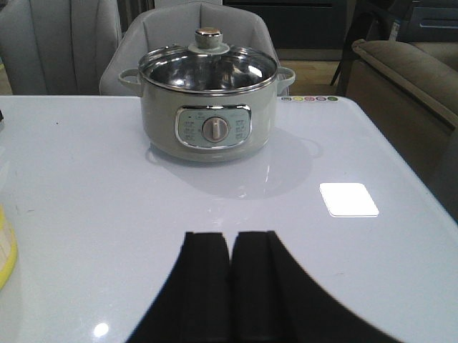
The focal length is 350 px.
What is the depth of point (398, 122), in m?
1.299
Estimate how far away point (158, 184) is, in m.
0.563
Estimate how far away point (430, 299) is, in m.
0.408
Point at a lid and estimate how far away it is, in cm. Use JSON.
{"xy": [167, 71], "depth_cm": 57.7}
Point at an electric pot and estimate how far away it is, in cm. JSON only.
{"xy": [207, 92], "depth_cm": 51.7}
